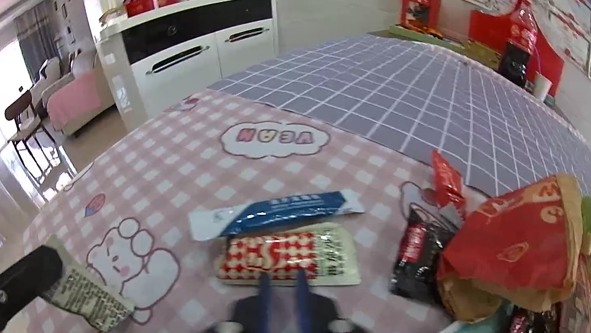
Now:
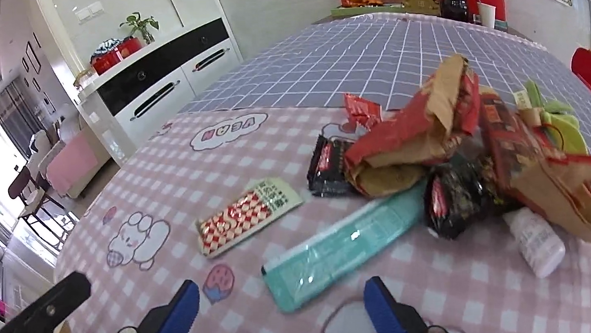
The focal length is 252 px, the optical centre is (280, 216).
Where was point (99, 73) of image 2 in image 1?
[129, 16]
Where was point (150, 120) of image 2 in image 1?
[166, 80]
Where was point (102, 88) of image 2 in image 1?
[127, 31]
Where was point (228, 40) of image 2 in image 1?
[270, 20]
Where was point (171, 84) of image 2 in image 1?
[199, 48]
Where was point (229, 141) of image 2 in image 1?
[276, 156]
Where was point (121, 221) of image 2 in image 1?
[109, 224]
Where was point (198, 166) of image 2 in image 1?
[229, 181]
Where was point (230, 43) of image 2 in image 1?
[271, 24]
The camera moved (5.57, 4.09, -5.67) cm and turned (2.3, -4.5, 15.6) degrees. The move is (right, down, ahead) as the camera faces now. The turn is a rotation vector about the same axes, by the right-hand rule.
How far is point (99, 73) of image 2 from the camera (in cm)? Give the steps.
In image 1: (129, 16)
Lens distortion: too large to triangulate
Depth by eye ≈ 77.1 cm
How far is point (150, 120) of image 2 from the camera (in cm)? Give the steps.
In image 1: (166, 80)
Lens distortion: too large to triangulate
Depth by eye ≈ 97.3 cm
